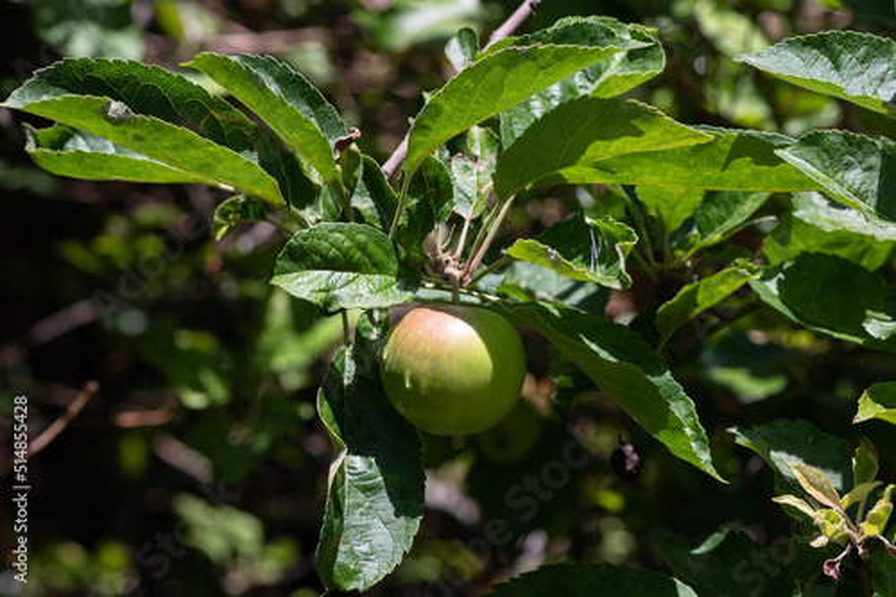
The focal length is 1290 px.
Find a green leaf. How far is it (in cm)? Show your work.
Location: (368, 470)
Edges: (364, 588), (368, 312)
Size in the image = sqrt((368 - 364)^2 + (588 - 312)^2) = 276 px
Actual size ≈ 9.4 cm
Depth = focal length * actual size / size in the image = 1290 * 9.4 / 276 = 43.9 cm
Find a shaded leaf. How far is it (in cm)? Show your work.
Location: (697, 167)
Edges: (540, 181), (812, 181)
Size in the image = 812 - 540 = 272 px
Actual size ≈ 9.1 cm
Depth = focal length * actual size / size in the image = 1290 * 9.1 / 272 = 43.2 cm
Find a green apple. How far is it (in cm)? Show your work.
Location: (454, 368)
Edges: (380, 366), (524, 372)
Size in the image = sqrt((524 - 380)^2 + (372 - 366)^2) = 144 px
Actual size ≈ 4.8 cm
Depth = focal length * actual size / size in the image = 1290 * 4.8 / 144 = 43.0 cm
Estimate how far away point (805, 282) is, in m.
0.48
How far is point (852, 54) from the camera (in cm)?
43.8
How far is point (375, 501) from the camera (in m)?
0.44
